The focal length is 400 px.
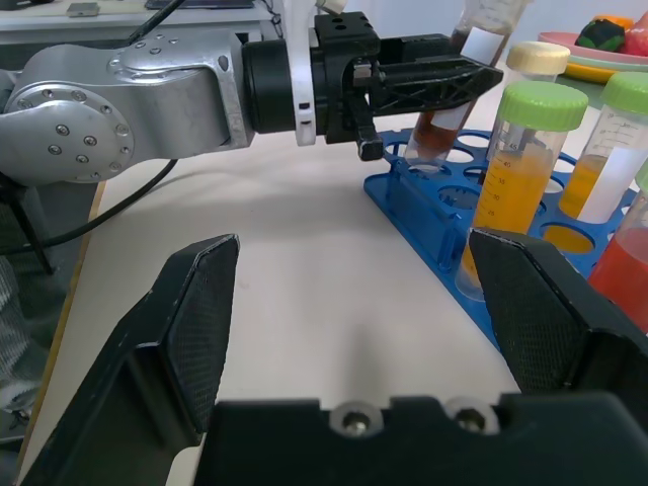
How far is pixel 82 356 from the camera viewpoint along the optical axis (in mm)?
193

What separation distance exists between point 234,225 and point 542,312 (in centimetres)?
22.1

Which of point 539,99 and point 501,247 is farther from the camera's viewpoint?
point 539,99

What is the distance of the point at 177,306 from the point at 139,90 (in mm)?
149

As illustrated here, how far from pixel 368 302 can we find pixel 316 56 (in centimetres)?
12.9

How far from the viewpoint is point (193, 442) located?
0.072 metres

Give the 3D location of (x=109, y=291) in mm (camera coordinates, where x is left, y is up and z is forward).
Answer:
(116, -27, 222)

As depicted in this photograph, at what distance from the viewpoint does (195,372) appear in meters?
0.070

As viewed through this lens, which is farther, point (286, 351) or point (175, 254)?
point (286, 351)

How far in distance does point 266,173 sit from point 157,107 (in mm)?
144

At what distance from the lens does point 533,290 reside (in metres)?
0.074

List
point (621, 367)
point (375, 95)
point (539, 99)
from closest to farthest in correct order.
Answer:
point (621, 367)
point (539, 99)
point (375, 95)

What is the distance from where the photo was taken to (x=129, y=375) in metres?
0.060

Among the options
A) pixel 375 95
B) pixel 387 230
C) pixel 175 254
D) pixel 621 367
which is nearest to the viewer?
pixel 621 367

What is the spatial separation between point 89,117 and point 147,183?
0.445 ft

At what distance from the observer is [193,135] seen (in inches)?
7.95

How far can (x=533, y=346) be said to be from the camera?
0.075 metres

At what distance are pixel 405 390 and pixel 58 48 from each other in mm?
231

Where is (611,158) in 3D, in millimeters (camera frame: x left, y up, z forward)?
(-150, 43, 205)

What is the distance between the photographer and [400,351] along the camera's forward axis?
0.638 ft

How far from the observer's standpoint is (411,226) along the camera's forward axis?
0.263 meters

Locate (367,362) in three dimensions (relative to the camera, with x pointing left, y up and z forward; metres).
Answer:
(-0.022, -0.057, 0.189)

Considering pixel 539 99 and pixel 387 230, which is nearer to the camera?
pixel 539 99
